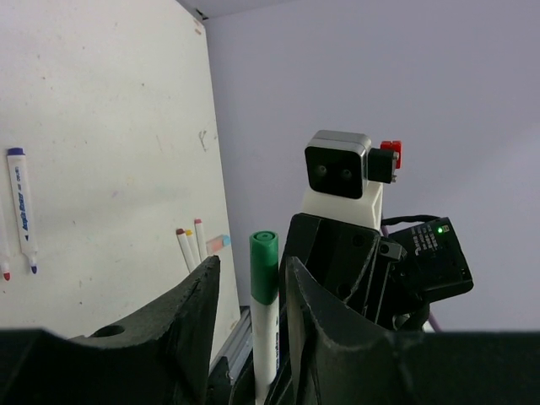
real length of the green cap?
0.032 m

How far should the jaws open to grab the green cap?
0.011 m

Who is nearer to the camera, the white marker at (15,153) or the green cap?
the green cap

